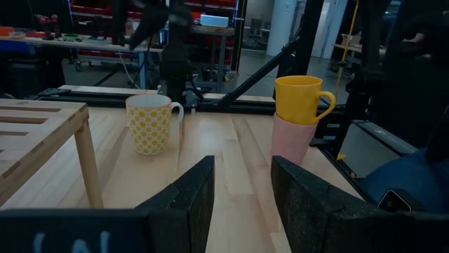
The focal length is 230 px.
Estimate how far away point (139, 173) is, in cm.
40.7
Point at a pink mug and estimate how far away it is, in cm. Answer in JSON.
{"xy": [293, 139], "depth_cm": 45.1}
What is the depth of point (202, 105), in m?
0.690
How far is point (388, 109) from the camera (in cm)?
272.6
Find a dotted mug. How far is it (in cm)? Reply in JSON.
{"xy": [152, 123], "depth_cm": 42.5}
